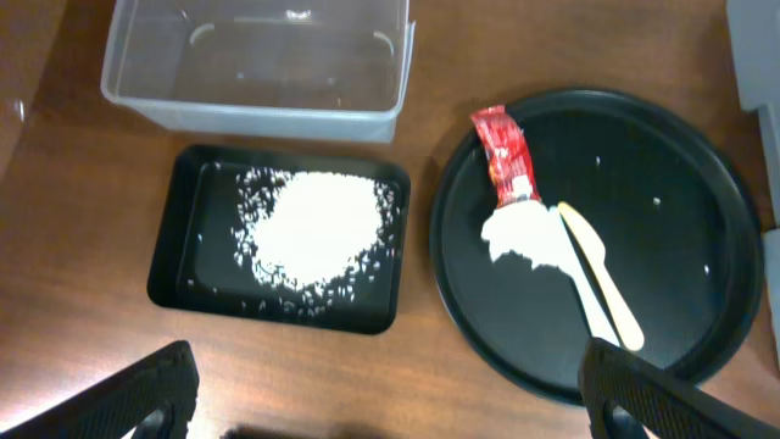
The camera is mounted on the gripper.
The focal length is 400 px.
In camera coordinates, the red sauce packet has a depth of 45 cm.
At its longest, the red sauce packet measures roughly 11 cm.
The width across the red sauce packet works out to 5 cm.
